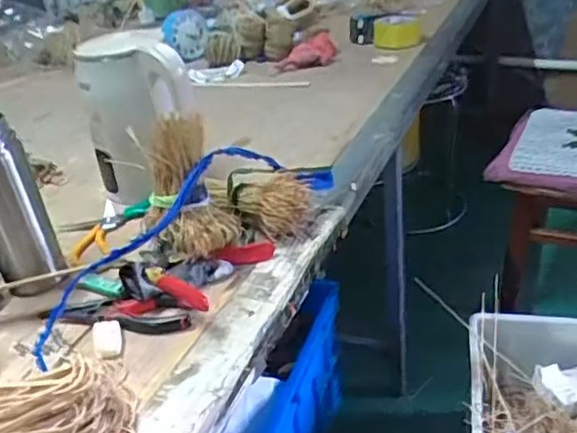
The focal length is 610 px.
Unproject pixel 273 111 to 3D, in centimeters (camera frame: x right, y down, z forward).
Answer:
(-2.8, -19.6, 115.5)

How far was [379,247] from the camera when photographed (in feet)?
4.305

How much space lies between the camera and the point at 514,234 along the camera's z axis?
1569 mm

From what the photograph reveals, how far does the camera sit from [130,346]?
0.613 metres

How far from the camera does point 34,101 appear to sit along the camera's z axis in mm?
1277

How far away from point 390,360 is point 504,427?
0.420 m

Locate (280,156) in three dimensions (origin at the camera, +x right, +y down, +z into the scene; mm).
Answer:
(-16, -110, 1129)

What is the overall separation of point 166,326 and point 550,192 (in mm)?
1091

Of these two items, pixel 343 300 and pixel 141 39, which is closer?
pixel 141 39

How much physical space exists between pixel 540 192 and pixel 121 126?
3.357 feet

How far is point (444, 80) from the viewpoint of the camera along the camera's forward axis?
6.414 feet

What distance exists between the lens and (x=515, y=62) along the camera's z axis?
8.892 ft

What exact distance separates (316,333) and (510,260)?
72.8 centimetres

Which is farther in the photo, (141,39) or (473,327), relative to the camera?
(473,327)

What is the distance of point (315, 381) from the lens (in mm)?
1174

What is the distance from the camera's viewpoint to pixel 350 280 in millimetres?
1355

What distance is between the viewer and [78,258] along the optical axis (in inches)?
30.10

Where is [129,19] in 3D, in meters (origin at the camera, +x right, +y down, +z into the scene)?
(-0.387, -0.477, 1.493)

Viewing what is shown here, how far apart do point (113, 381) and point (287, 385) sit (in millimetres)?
574

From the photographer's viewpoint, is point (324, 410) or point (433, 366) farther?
point (433, 366)

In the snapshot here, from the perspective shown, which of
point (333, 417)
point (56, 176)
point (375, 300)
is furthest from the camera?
point (375, 300)

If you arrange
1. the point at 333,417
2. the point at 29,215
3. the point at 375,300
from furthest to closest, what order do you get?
the point at 375,300 > the point at 333,417 > the point at 29,215

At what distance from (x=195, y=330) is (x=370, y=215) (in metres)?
0.691
